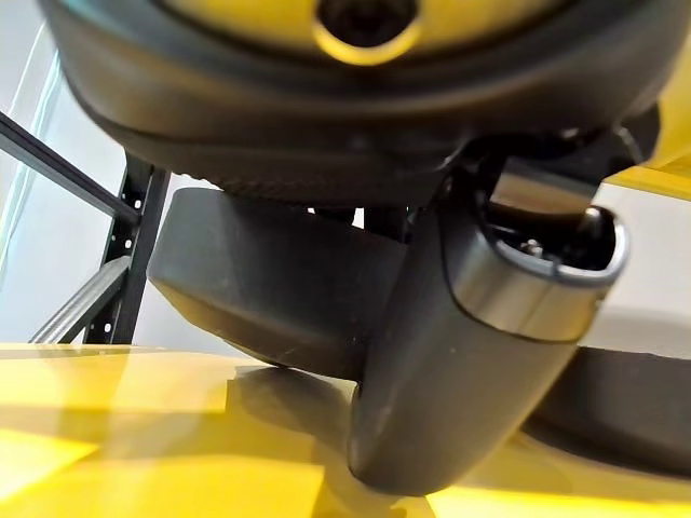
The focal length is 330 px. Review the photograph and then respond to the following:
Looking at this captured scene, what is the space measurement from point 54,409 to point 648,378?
0.638 feet

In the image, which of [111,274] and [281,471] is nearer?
[281,471]

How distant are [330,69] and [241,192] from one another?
42 millimetres

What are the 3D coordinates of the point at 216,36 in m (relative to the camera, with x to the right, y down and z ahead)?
(-0.019, -0.032, 0.044)

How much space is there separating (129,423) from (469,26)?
0.409 ft

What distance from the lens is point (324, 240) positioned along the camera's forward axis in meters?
0.086

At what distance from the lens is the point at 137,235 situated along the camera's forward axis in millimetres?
566

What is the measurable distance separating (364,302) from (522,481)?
0.071 m

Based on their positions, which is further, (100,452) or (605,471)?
(605,471)

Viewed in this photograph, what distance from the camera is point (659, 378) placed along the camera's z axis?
0.368 feet

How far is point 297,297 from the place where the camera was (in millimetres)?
83

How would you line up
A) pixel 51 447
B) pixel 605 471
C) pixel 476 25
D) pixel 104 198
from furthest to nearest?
pixel 104 198 > pixel 605 471 > pixel 51 447 > pixel 476 25

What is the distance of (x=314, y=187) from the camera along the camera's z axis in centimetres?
6.5

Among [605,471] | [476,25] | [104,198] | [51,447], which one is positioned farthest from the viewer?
[104,198]

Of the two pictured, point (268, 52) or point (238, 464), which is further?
point (238, 464)

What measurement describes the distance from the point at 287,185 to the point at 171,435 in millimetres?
76

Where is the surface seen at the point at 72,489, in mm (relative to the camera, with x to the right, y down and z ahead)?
(-55, 41, 61)

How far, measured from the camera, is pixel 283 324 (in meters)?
0.082

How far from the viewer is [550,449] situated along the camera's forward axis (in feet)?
0.418

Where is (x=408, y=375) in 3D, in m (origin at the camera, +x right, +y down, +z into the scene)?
(0.009, 0.020, 0.062)

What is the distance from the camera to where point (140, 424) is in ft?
0.315

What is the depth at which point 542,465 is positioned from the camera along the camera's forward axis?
0.363 feet
